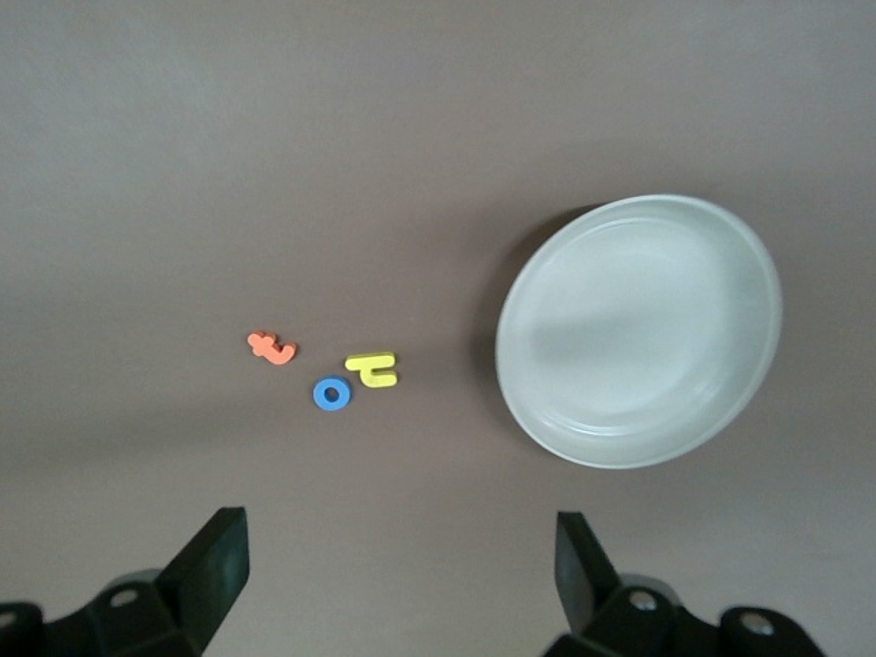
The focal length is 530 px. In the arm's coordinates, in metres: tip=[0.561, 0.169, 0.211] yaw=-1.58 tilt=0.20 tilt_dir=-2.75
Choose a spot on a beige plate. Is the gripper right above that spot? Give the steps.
Beige plate: pixel (638, 329)
Spot straight below the gripper: (397, 325)
Offset right in the picture: about 0.172 m
Offset up in the picture: about -0.007 m
Picture right, in the arm's axes = (cos(yaw), sin(yaw)) = (cos(-1.58), sin(-1.58)) = (-0.009, -1.000)
Picture up, in the arm's axes = (-sin(yaw), cos(yaw)) = (1.000, -0.009)
Move = offset right * picture right + offset up * picture up = 0.172 * (-0.009, -1.000) + (-0.007) * (1.000, -0.009) = (-0.009, -0.172) m
Goal = tip + move = (0.561, 0.169) + (-0.009, -0.172) = (0.552, -0.003) m
Distance to move = sqrt((-0.009)^2 + (-0.172)^2) = 0.172 m
Lined up (within 0.02 m)? 0.172 >= 0.02, so no
